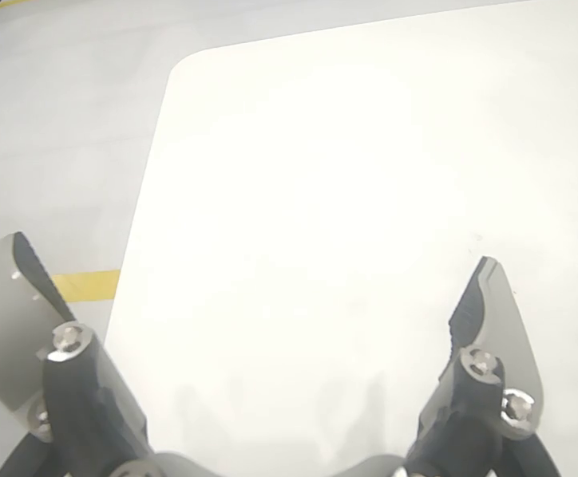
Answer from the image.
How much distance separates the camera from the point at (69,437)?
It's 66 mm away.

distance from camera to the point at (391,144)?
Somewhere near 377 mm.

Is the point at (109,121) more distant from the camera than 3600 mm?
No.

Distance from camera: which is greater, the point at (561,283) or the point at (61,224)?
The farther one is the point at (61,224).

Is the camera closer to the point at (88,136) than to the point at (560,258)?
No.

